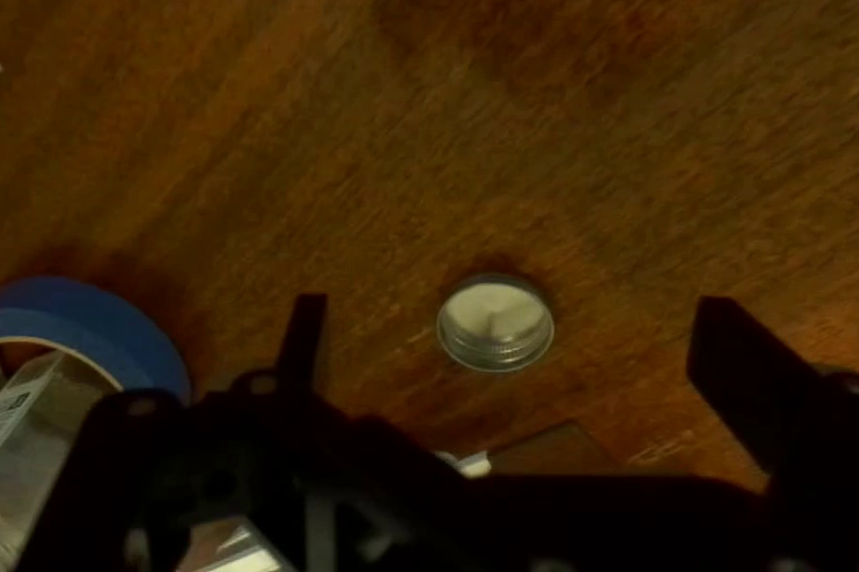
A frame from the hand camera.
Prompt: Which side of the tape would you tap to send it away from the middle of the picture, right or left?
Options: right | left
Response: right

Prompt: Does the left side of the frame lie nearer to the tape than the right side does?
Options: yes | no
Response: yes

